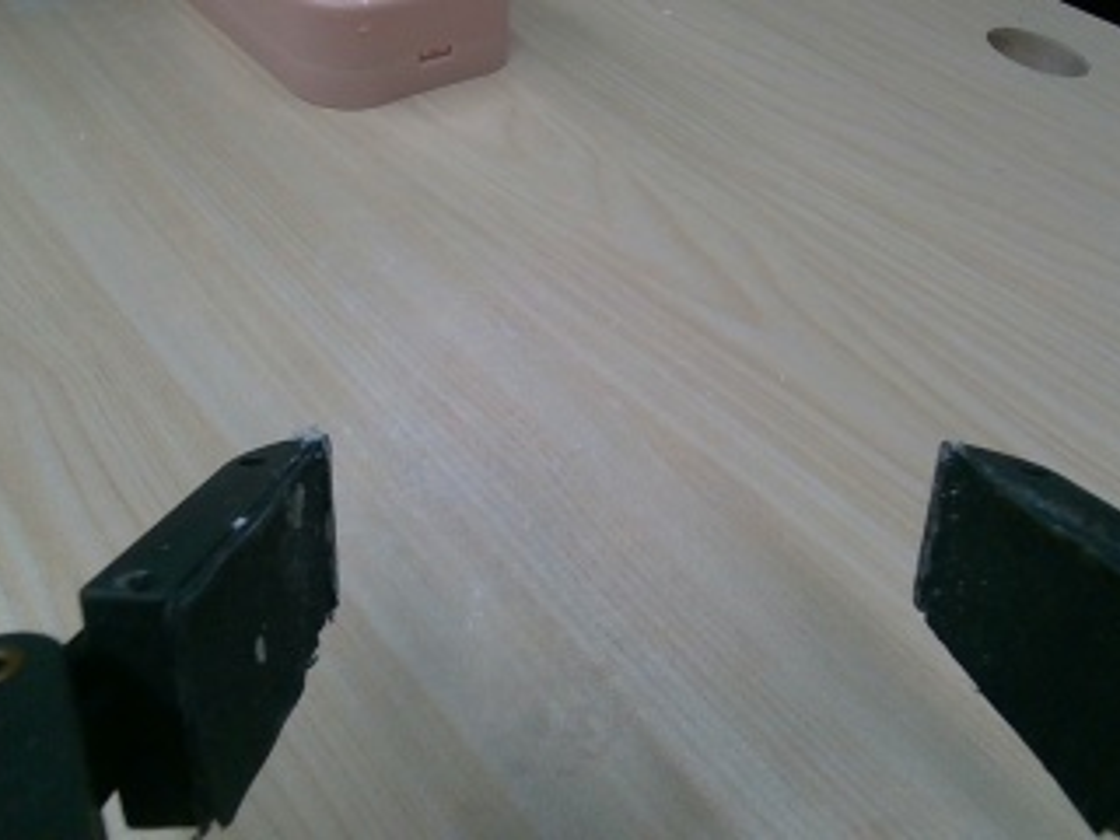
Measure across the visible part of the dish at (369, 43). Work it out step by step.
Real span ~ 8.7 cm
Opposite edges: (250, 54), (505, 54)
Span in pixels = 505 - 250 = 255 px
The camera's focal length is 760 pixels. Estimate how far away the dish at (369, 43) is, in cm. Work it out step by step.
Depth = focal length * real span / span in pixels = 760 * 8.7 / 255 = 25.9 cm
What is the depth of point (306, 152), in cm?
23.0
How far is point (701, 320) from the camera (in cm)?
20.7
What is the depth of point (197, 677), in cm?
6.5
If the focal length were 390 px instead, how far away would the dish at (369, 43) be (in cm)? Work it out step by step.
Depth = focal length * real span / span in pixels = 390 * 8.7 / 255 = 13.3 cm
